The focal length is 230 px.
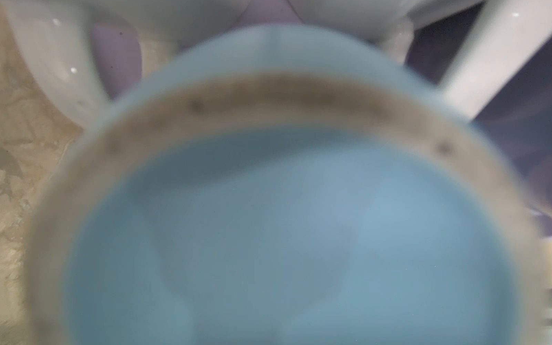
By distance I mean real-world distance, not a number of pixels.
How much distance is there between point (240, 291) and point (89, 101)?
5.8 centimetres

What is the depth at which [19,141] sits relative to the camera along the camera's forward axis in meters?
0.13

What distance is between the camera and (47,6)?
0.05 meters

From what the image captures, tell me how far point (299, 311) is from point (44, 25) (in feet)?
0.24

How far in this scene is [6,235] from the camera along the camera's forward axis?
0.510ft

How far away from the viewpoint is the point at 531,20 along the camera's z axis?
1.77 inches

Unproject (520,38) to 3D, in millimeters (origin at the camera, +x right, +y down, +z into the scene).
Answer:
(52, -27, 47)

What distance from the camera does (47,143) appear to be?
0.13m

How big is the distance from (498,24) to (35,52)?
0.10 metres

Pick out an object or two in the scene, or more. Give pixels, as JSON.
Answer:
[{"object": "light blue mug", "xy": [284, 229]}]

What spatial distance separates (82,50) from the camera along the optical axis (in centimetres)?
5.2

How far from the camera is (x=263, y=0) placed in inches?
3.93

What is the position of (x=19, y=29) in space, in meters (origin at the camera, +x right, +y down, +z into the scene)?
(-0.055, -0.029, 0.049)

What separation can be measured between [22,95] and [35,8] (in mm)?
117

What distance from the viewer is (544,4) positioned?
0.04 meters
